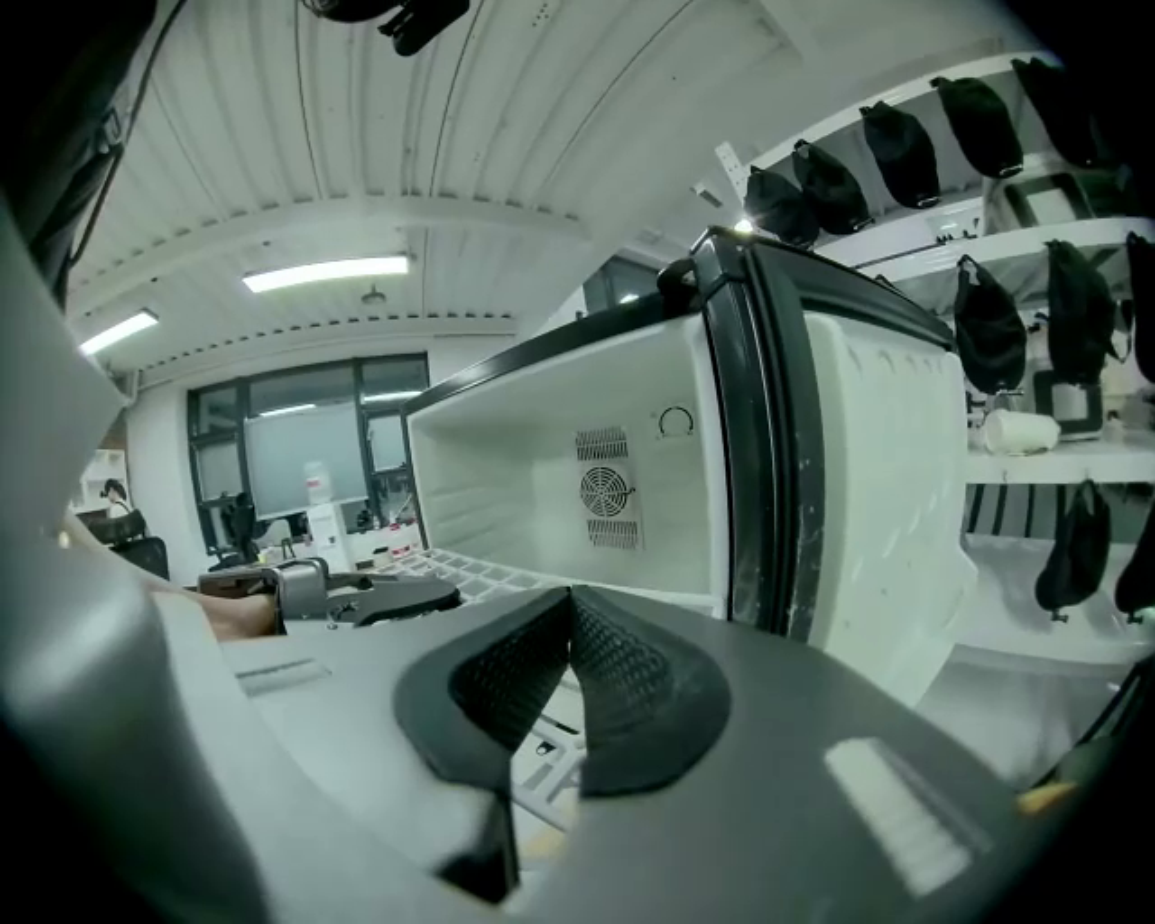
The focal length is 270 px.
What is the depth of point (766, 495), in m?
0.110
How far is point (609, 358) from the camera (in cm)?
20.6
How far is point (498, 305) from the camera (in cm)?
325.3
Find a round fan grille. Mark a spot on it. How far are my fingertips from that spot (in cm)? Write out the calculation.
Where the fingertips would meet: at (557, 584), depth ≈ 10.7 cm
Round fan grille: at (603, 489), depth ≈ 45.3 cm
Forward = object depth - fingertip depth = 45.3 - 10.7 = 34.6 cm
Right of the fingertips ≈ 5.6 cm
Down from the fingertips ≈ 0.4 cm
Straight-line distance = √(forward² + right² + down²) = √(34.6² + 5.6² + 0.4²) = 35.1 cm
